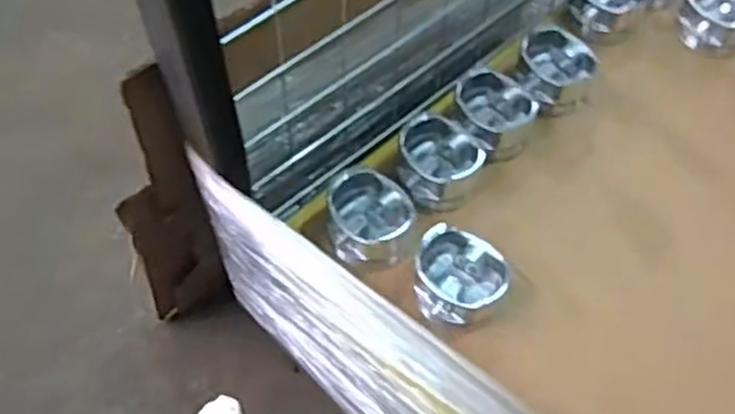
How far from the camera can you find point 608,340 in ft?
2.08

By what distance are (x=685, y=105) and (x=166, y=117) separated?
0.52 metres

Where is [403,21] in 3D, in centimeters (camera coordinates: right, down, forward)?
(3.1, -15.6, 64.6)

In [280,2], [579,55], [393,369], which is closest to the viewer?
[280,2]

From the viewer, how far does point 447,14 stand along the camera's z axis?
694 mm

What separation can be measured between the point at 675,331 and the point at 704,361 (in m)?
0.03

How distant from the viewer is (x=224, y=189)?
0.55 meters

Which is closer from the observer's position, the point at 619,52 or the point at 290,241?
the point at 290,241

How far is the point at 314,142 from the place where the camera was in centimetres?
67.6

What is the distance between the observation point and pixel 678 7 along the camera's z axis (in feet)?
2.69

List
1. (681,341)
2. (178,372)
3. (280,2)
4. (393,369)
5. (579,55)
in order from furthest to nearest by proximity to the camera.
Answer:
1. (178,372)
2. (579,55)
3. (681,341)
4. (393,369)
5. (280,2)

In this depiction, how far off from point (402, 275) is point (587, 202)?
187mm

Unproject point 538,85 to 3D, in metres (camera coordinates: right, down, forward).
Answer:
(0.162, -0.115, 0.730)

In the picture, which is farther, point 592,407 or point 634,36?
point 634,36

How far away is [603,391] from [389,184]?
244 mm

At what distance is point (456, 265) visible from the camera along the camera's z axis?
635 mm

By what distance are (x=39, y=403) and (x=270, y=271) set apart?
42.7 centimetres

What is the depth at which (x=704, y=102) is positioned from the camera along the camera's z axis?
0.77 m

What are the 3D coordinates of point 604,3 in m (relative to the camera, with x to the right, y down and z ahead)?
(0.244, -0.209, 0.788)

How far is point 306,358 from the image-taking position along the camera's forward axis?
2.201ft

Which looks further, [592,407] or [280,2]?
[592,407]

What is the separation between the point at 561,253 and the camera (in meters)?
0.67

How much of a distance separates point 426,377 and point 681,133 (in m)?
0.39
